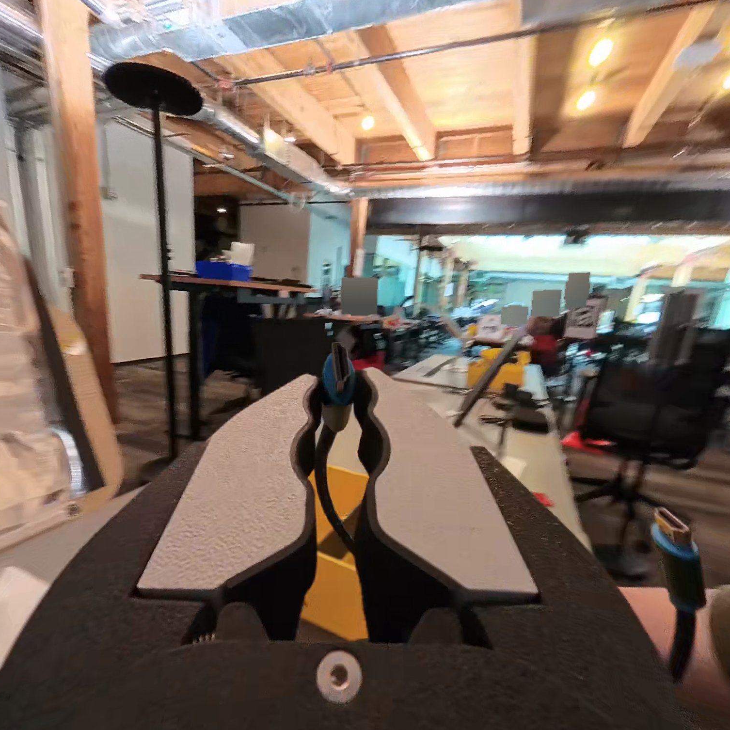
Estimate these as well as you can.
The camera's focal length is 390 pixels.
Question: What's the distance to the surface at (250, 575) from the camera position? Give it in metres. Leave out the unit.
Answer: 0.06

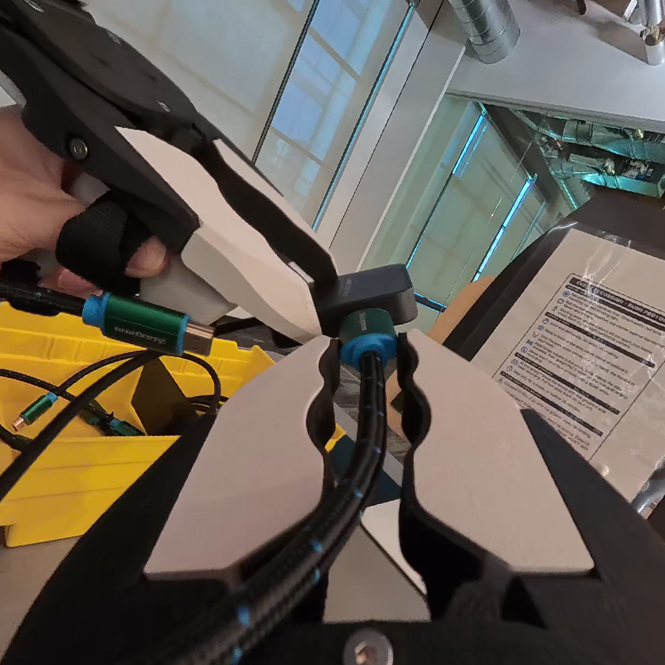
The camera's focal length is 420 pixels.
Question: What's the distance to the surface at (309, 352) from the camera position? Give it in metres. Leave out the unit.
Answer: 0.12

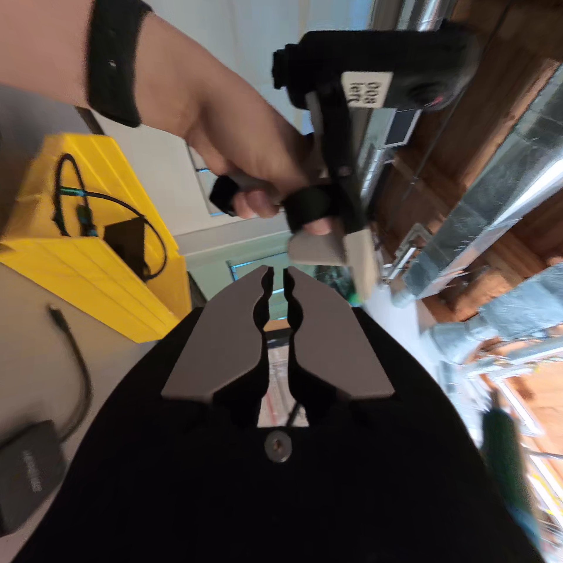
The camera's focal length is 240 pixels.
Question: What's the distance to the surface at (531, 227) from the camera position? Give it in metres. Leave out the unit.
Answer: 2.05

